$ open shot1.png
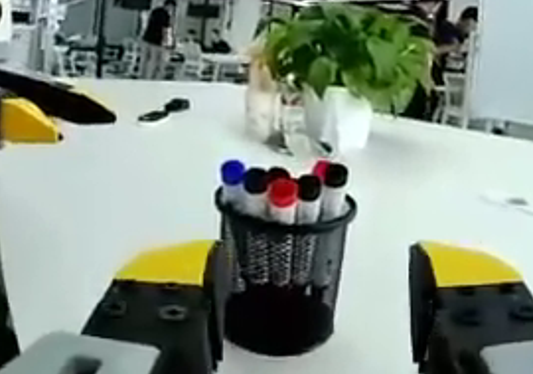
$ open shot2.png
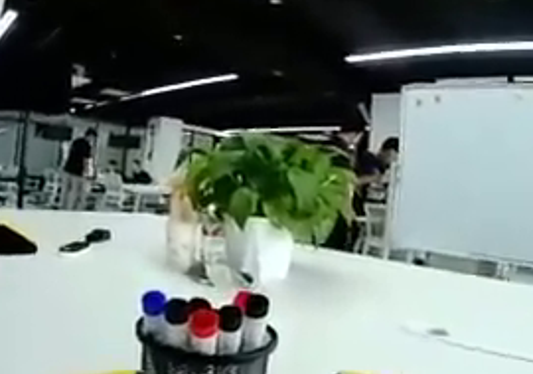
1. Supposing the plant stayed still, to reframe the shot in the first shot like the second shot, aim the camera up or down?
up
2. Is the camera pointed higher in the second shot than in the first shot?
yes
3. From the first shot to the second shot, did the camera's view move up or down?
up
